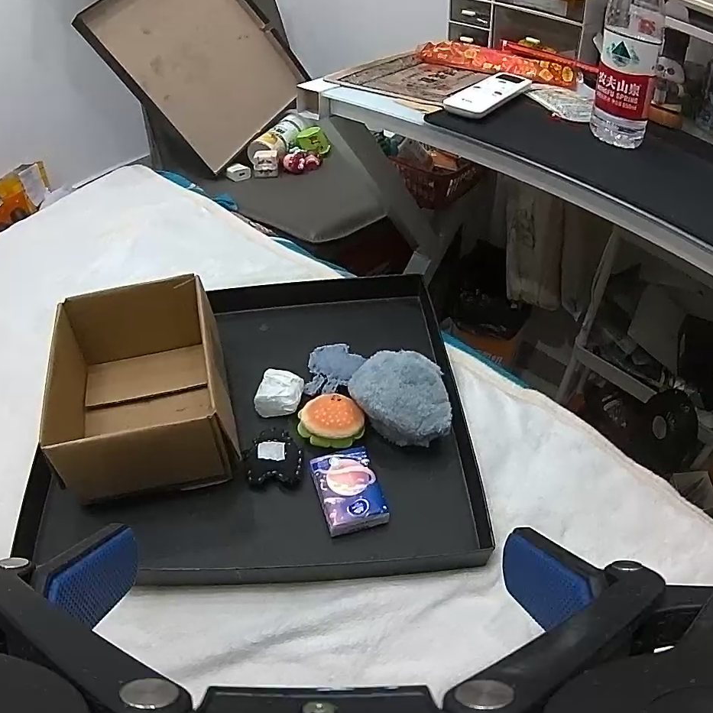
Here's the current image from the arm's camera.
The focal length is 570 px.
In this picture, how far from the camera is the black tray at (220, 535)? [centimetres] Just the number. 48.1
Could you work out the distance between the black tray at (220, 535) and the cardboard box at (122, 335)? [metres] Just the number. 0.260
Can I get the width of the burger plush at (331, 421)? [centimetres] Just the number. 6.2
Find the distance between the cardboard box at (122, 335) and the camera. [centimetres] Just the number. 60.3
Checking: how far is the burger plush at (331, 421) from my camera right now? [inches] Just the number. 20.7
